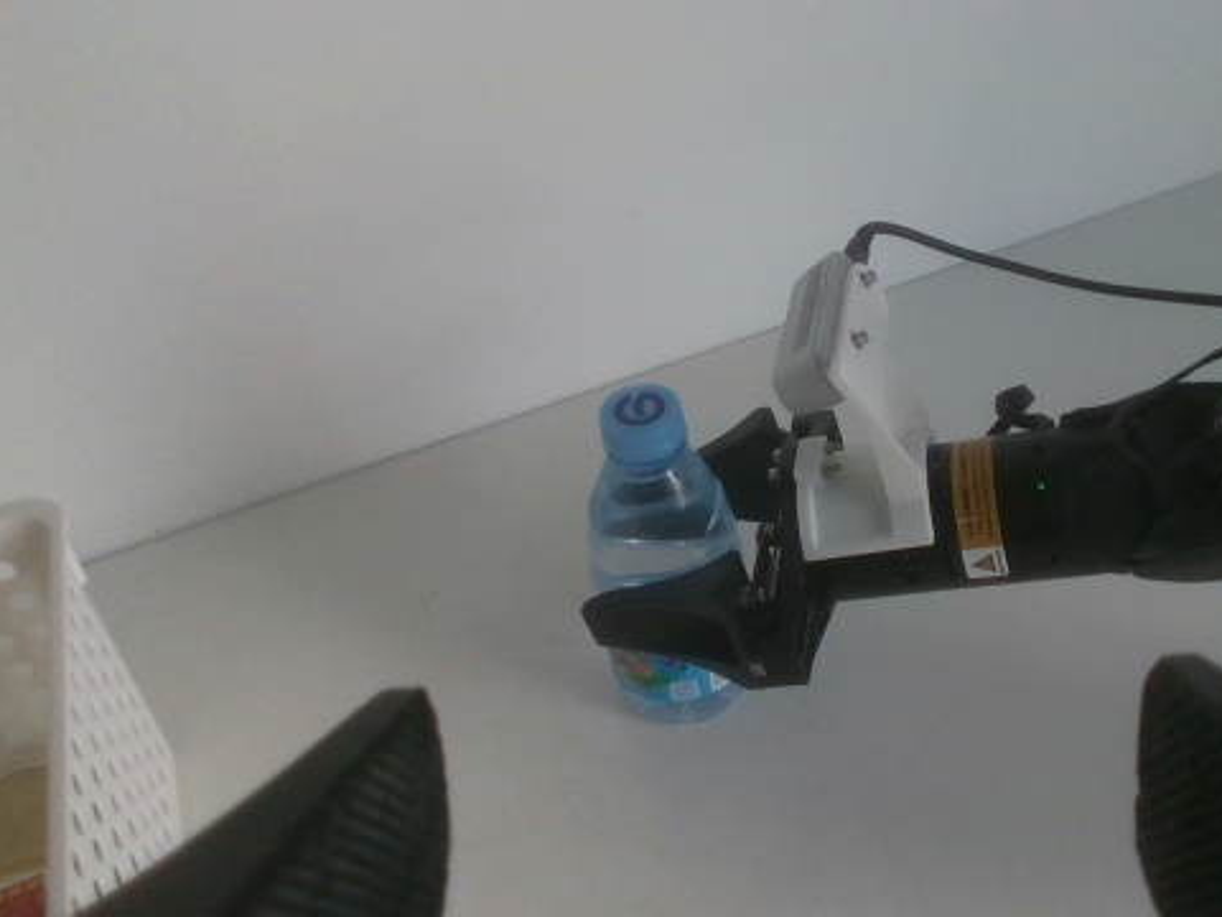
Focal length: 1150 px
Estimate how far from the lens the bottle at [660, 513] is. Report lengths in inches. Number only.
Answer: 17.4
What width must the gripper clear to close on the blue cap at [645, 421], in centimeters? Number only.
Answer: 3.2
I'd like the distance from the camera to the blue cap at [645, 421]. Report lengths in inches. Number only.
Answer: 17.0
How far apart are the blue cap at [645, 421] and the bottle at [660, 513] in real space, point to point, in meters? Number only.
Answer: 0.036
